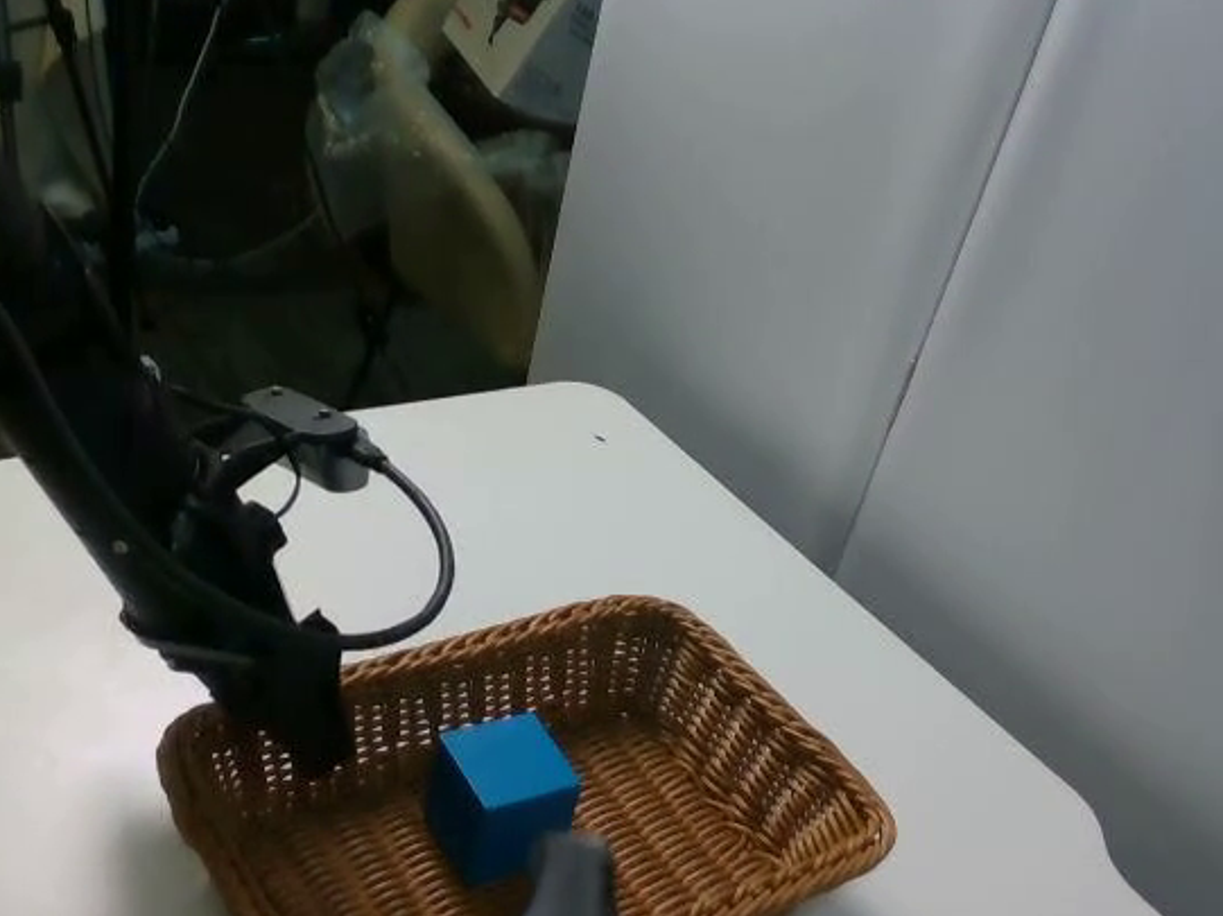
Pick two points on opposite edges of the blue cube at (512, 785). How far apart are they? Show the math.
Real size ≈ 7.3 cm
Opposite edges: (431, 827), (568, 758)
Apparent size = √((568 - 431)² + (827 - 758)²) = 153 px
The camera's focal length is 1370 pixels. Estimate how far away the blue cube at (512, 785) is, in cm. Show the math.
Depth = focal length · real size / apparent size = 1370 · 7.3 / 153 = 65.4 cm
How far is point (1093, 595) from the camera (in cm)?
79.3
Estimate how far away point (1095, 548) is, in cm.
78.6
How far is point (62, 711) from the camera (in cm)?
68.0
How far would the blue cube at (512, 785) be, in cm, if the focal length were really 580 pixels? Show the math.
Depth = focal length · real size / apparent size = 580 · 7.3 / 153 = 27.7 cm
